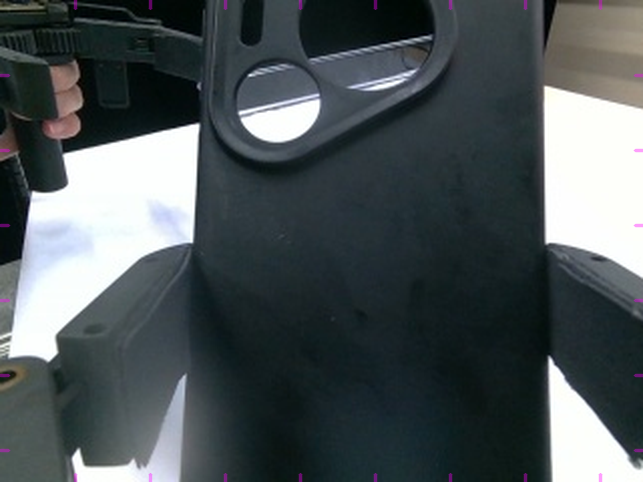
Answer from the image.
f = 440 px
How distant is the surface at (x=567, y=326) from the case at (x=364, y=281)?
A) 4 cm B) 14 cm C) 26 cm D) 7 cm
A) 4 cm
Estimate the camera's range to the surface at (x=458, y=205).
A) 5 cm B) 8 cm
B) 8 cm
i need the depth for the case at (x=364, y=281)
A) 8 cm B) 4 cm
A) 8 cm
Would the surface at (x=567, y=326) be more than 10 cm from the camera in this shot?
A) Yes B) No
B) No
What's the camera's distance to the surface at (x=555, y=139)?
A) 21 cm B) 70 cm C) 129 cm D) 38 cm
D) 38 cm
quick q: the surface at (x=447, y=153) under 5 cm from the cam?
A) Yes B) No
B) No
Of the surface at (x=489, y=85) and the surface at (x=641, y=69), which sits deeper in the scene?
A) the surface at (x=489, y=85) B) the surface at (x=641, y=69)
B) the surface at (x=641, y=69)
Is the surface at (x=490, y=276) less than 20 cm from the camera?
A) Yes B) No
A) Yes
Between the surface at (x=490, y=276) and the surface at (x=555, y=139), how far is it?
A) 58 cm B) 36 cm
B) 36 cm
